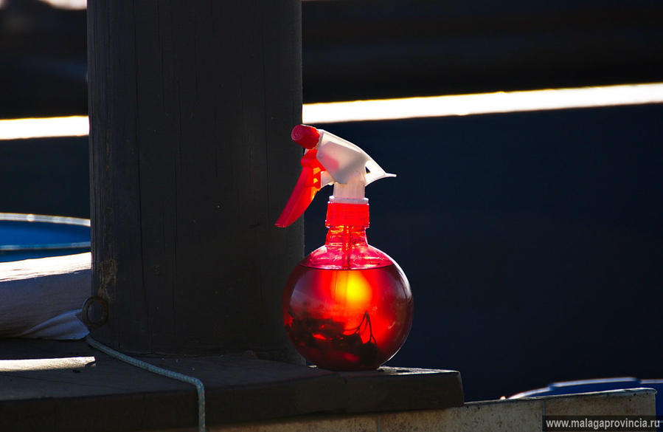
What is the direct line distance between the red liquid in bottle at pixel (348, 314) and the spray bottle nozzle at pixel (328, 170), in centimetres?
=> I'd say 11.8 cm.
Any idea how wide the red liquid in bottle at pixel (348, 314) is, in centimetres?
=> About 10.2 cm, judging by the image.
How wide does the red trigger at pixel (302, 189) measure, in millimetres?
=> About 18 mm across.
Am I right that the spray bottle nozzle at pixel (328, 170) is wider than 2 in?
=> Yes.
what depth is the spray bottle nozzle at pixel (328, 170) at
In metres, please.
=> Roughly 1.033 m.
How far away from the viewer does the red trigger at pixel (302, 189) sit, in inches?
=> Depth: 41.5 in.
